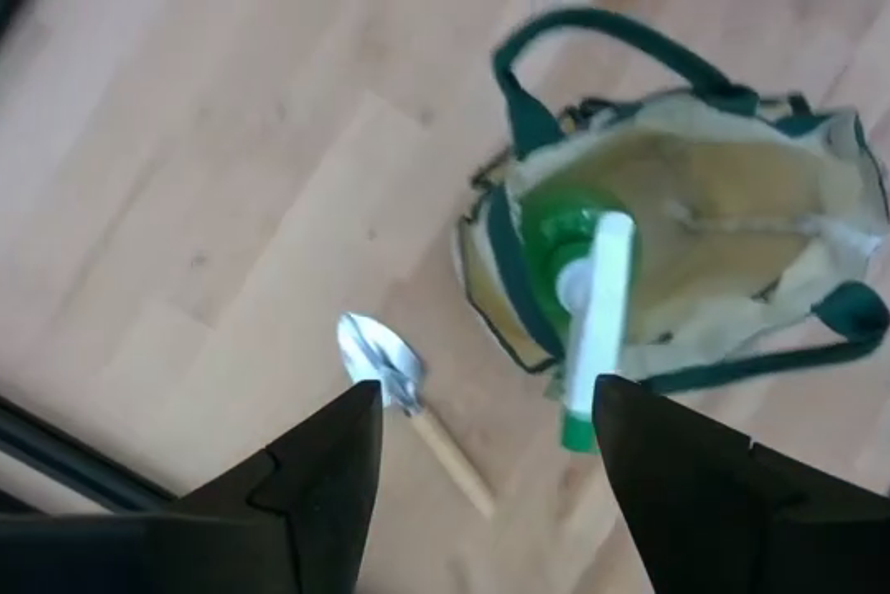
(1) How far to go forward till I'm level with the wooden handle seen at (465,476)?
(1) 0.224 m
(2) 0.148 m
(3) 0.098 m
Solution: (1)
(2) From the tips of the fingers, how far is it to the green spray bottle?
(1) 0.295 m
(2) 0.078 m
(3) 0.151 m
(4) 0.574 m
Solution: (3)
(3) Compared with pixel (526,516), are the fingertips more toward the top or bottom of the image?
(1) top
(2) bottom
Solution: (1)
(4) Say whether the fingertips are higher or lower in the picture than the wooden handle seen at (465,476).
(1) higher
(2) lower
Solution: (1)
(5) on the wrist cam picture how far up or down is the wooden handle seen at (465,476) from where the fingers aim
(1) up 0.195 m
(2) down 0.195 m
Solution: (2)
